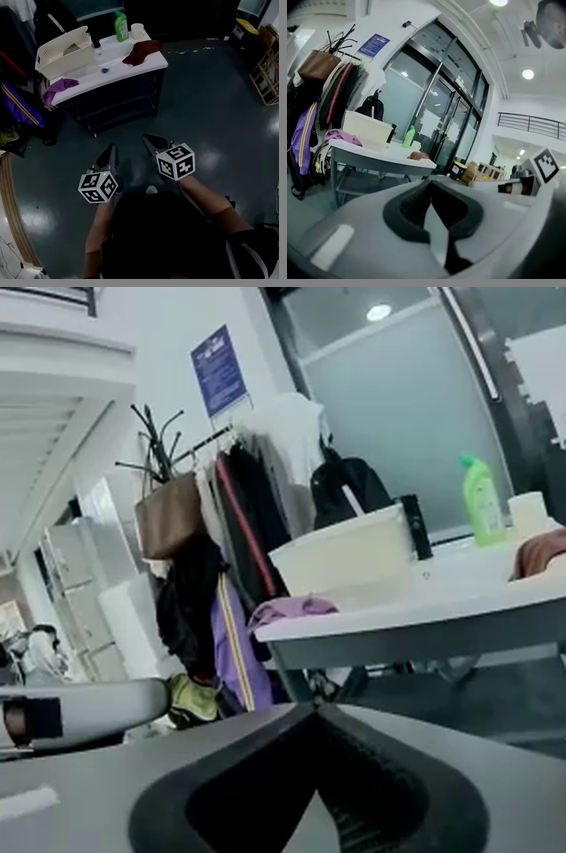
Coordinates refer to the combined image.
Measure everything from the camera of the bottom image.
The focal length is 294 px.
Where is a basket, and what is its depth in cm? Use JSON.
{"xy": [344, 557], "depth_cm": 71.6}
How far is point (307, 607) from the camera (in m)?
0.675
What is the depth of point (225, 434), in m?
1.359
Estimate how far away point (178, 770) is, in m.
0.058
